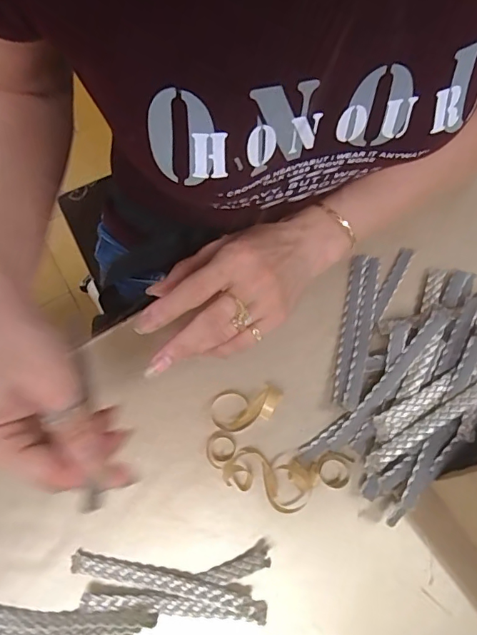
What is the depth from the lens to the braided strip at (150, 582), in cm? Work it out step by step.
Edges: (71, 564), (253, 602)
True size across the view ≈ 13.9 cm
Apparent size = sqrt((253 - 71)^2 + (602 - 564)^2) = 186 px
Focal length ≈ 480 px
Depth = focal length * true size / apparent size = 480 * 13.9 / 186 = 35.9 cm
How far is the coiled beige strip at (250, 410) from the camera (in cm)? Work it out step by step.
Edges: (211, 406), (282, 396)
True size across the view ≈ 5.8 cm
Apparent size = sqrt((282 - 211)^2 + (406 - 396)^2) = 72 px
Depth = focal length * true size / apparent size = 480 * 5.8 / 72 = 38.7 cm
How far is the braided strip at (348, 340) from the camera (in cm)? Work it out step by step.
Edges: (360, 255), (337, 405)
True size across the view ≈ 12.9 cm
Apparent size = sqrt((360 - 337)^2 + (405 - 255)^2) = 152 px
Depth = focal length * true size / apparent size = 480 * 12.9 / 152 = 40.7 cm
